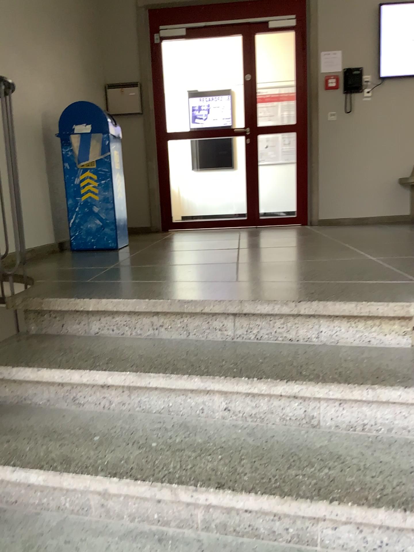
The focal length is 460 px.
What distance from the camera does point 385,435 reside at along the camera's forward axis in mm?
1308

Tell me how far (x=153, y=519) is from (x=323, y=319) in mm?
849

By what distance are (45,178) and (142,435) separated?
2.57 metres

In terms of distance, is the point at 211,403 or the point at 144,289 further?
the point at 144,289

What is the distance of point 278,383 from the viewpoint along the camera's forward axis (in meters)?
1.40

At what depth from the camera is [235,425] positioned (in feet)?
4.59

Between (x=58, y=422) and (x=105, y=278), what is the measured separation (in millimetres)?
924

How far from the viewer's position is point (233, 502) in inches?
44.3

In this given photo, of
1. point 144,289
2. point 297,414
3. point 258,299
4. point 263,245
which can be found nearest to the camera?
point 297,414

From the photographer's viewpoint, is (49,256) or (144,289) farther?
(49,256)

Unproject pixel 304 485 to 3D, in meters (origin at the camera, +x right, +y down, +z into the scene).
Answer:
(0.24, 0.53, 1.12)

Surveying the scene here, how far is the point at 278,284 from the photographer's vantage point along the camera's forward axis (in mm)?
1921

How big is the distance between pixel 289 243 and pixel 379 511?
231cm

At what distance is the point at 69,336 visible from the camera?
1842 mm

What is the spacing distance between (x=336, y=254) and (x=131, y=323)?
54.5 inches

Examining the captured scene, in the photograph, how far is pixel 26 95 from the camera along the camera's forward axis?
3107mm

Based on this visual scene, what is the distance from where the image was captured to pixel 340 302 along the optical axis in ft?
5.33

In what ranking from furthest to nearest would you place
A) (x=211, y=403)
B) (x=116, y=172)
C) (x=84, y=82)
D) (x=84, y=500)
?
(x=84, y=82) > (x=116, y=172) > (x=211, y=403) > (x=84, y=500)

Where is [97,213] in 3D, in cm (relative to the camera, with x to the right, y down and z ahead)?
(-83, -43, 347)

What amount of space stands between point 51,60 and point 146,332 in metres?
2.78

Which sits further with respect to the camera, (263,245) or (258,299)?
(263,245)

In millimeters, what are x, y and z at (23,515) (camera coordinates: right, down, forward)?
(-516, 694, 1296)

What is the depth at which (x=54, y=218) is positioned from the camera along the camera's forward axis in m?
3.51
